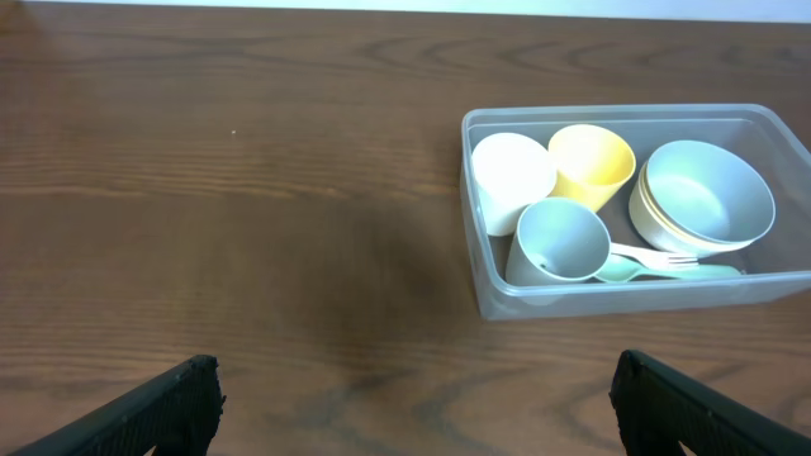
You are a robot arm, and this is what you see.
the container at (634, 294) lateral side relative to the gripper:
Right.
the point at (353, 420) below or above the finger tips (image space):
Below.
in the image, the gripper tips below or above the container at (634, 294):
Below.
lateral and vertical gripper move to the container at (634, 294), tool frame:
6.9 inches right, 4.4 inches down.
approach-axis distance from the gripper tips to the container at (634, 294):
7.5 inches.
